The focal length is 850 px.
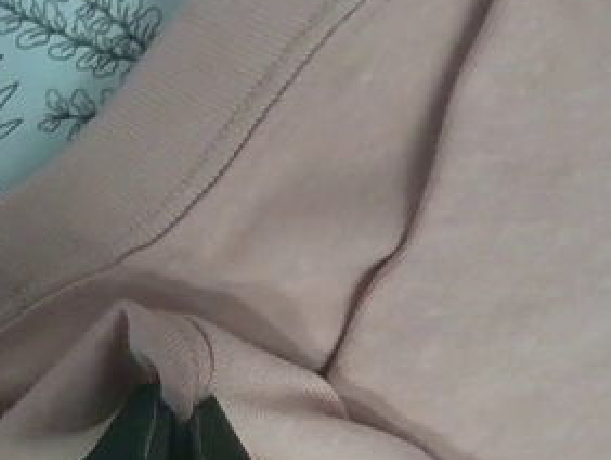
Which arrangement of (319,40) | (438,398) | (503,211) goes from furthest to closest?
(438,398)
(503,211)
(319,40)

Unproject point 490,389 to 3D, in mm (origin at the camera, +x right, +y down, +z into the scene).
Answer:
(38, 34, 183)

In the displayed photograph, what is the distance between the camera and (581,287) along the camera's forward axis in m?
0.17

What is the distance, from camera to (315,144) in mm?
143

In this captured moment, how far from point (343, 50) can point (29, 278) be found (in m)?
0.06

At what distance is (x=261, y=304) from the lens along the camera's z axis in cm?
15.6

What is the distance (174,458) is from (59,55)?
0.201 ft

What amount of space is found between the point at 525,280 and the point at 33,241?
3.64 inches

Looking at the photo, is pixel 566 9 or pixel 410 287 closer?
pixel 566 9

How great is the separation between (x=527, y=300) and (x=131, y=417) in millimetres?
86

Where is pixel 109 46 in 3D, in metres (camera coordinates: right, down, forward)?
(-0.029, -0.027, 0.126)

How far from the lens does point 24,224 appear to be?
0.444 ft

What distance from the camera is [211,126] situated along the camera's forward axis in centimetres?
13.4

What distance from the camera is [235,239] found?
0.483 ft

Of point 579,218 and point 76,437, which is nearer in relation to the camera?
point 76,437

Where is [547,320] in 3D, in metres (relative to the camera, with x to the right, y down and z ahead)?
(0.047, 0.018, 0.176)

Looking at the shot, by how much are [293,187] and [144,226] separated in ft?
0.09

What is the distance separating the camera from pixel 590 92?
0.494 ft

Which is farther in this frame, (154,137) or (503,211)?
(503,211)

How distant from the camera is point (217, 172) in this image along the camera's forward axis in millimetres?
138

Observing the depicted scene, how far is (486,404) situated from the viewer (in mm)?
186

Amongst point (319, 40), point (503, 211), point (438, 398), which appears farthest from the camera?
point (438, 398)

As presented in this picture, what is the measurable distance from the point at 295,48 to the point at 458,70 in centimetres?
2.8
